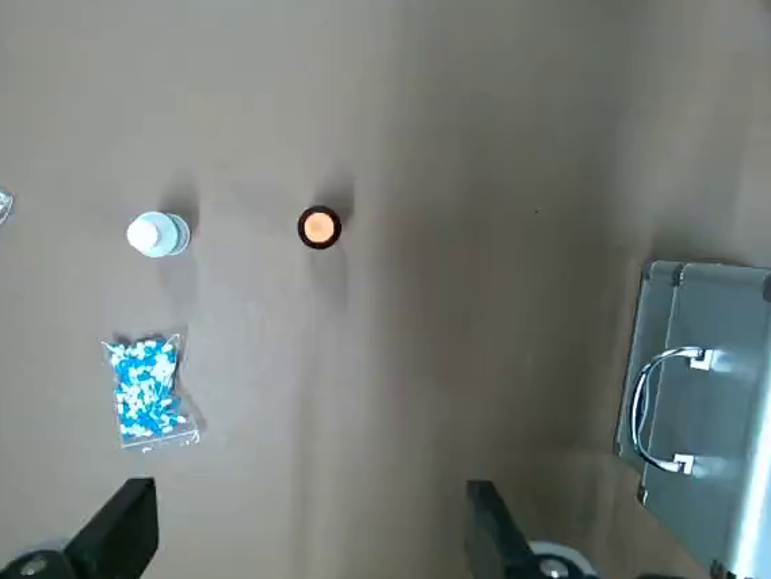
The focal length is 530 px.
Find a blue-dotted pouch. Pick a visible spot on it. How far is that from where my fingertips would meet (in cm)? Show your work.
Where the fingertips would meet: at (314, 488), depth ≈ 15.6 cm
Blue-dotted pouch: at (155, 418), depth ≈ 61.9 cm
Ahead = object depth - fingertip depth = 61.9 - 15.6 = 46.3 cm
Right of the fingertips ≈ -21.3 cm
Down from the fingertips ≈ 6.8 cm
Distance = √(ahead² + right² + down²) = √(46.3² + (-21.3)² + 6.8²) = 51.4 cm
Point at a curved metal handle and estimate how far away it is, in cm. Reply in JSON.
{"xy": [682, 465], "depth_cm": 45.8}
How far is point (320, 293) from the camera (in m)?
0.614
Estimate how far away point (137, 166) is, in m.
0.581
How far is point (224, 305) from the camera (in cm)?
61.1
